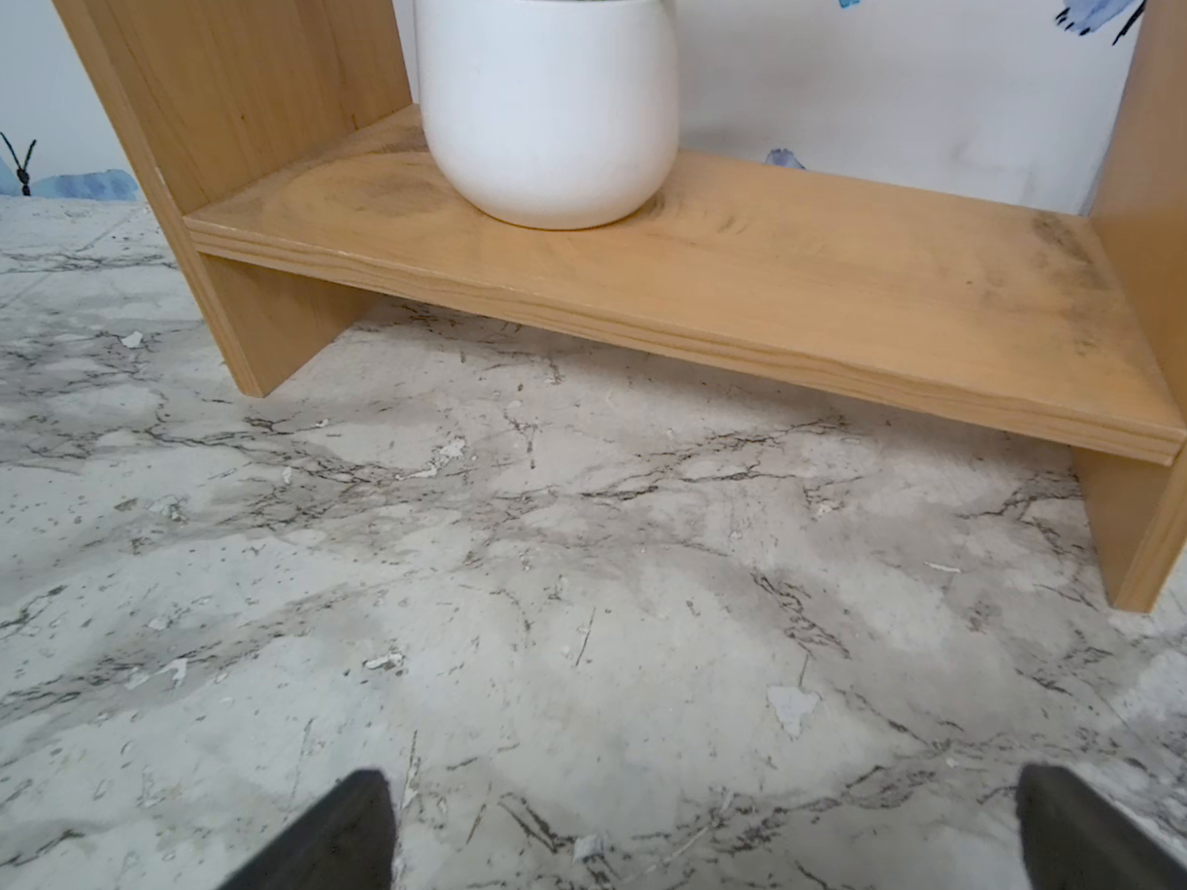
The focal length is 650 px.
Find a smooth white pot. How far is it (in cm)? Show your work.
Position in the image: (546, 73)
Opposite edges: (420, 95), (679, 89)
Apparent size = sqrt((679 - 420)**2 + (95 - 89)**2) = 259 px
Physical size ~ 9.1 cm
Depth = focal length * physical size / apparent size = 650 * 9.1 / 259 = 22.8 cm
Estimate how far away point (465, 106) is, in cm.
22.2
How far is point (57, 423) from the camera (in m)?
0.27
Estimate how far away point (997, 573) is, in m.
0.24
